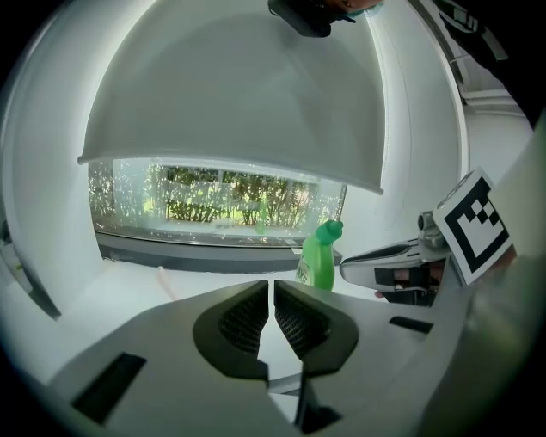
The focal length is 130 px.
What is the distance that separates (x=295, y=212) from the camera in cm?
51.6

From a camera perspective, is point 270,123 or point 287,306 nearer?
point 287,306

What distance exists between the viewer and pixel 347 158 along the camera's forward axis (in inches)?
9.98

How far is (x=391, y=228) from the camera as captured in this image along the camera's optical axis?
31.3cm

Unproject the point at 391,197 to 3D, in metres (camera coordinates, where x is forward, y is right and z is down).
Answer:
(0.307, 0.355, -0.063)

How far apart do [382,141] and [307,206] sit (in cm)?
34.1

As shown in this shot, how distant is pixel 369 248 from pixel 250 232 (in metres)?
0.438

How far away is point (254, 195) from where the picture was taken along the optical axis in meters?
0.459

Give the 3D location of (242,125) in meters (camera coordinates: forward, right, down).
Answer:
(0.189, -0.052, -0.159)

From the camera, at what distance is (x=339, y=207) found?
0.518 meters

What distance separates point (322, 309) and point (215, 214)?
0.457 metres

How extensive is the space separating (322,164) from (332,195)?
0.999ft

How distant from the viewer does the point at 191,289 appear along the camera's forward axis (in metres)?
0.282

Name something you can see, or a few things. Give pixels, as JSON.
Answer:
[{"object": "bottle", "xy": [318, 258]}]

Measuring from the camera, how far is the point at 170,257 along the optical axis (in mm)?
315

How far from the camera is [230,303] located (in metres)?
0.066

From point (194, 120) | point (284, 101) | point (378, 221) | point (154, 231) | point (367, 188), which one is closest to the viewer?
point (194, 120)

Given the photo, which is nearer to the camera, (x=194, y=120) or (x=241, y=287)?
(x=241, y=287)
